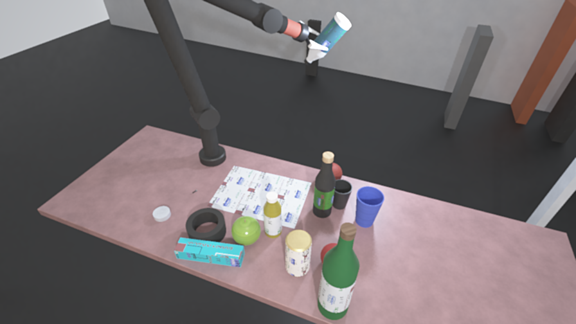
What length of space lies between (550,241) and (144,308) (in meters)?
1.749

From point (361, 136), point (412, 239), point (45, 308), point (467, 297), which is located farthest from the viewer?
point (361, 136)

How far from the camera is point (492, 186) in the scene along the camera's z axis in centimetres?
234.3

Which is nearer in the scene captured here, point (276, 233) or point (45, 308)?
point (276, 233)

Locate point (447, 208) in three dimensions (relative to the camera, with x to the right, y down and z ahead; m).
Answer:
(0.518, 0.152, 1.034)

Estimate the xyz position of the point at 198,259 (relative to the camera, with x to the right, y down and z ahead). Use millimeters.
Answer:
(-244, 267, 870)

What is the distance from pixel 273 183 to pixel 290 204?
11.4cm

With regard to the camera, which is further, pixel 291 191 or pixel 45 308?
pixel 45 308

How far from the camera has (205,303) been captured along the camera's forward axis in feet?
5.451

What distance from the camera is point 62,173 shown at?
2.419 metres

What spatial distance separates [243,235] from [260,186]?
10.23 inches

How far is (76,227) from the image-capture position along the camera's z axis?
986 millimetres

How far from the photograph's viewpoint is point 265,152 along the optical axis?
2.635m

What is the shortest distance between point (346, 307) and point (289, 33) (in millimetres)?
864

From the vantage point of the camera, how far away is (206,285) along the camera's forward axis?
1.740 m

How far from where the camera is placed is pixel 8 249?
1.905m

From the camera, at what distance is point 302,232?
807mm
